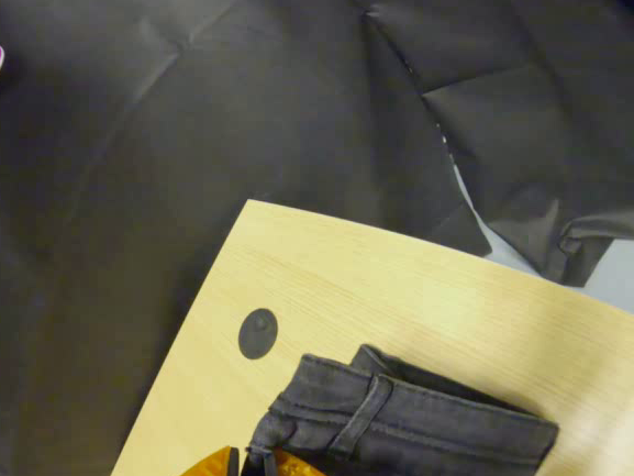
The point at (x=354, y=158) lies at roughly 559 mm from the camera.
The scene depth at the point at (x=130, y=61) is 351 mm.
The point at (x=481, y=89) has a depth from the camera of 602 mm.
The distance from the camera to the point at (x=149, y=390) is 435 mm.
Between the point at (x=543, y=317) and the point at (x=232, y=199), the one closer to the camera is the point at (x=543, y=317).
From the lens, the point at (x=95, y=317) is about 361 mm away.
